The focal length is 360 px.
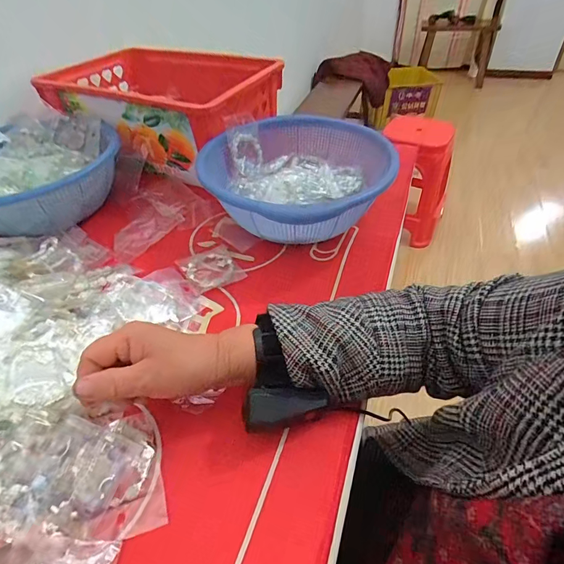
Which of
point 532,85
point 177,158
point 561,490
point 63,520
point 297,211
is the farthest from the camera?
point 532,85

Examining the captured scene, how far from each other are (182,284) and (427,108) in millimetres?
2265

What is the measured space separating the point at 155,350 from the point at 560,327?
0.27m

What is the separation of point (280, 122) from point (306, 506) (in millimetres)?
497

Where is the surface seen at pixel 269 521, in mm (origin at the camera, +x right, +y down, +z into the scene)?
(-10, 190, 286)

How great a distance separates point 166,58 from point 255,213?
18.76 inches

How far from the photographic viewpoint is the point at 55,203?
1.524 ft

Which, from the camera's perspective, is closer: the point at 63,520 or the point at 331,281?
the point at 63,520

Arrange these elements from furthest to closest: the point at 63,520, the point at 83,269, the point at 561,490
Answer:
the point at 83,269
the point at 63,520
the point at 561,490

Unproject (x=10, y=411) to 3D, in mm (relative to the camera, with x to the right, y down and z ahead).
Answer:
(-210, 101, 281)

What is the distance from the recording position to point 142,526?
0.27m

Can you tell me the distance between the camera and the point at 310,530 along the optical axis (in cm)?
28.8

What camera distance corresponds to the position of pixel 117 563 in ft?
0.81

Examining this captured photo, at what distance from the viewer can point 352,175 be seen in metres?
0.52

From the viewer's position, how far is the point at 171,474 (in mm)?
293

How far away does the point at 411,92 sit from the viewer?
75.42 inches

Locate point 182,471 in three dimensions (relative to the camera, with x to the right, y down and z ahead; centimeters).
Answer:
(-8.1, 15.4, 29.5)

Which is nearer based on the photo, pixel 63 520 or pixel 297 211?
pixel 63 520

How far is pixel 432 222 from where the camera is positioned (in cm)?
162.5

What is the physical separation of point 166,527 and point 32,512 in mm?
96

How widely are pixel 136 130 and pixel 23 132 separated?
17.9 cm

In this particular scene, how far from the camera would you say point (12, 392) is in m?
0.29

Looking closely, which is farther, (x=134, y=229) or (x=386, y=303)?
(x=134, y=229)
